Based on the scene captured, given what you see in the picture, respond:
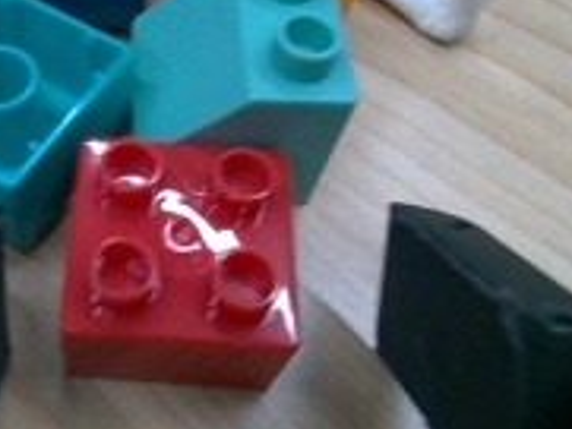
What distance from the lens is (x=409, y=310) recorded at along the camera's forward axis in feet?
0.288

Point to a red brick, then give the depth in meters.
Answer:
(184, 263), 0.094 meters

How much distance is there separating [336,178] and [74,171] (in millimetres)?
48

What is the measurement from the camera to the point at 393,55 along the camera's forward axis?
0.148 m

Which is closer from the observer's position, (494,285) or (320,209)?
(494,285)

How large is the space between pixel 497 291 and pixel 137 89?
0.067 m

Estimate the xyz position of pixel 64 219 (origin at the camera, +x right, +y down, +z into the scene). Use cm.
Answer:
(-3.7, 0.1, 11.3)

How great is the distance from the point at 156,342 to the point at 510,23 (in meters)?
0.112

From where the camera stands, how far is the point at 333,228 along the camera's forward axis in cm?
12.4

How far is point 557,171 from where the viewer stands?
0.465ft

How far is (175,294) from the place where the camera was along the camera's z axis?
9.2 cm

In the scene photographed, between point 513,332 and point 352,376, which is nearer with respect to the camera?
point 513,332

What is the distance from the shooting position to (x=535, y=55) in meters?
0.157

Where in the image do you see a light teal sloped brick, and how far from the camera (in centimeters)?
(244, 55), 10.1 centimeters

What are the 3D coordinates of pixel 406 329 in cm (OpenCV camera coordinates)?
(1.4, 1.4, 8.9)

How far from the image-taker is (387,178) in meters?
0.132

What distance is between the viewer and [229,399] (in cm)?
10.5
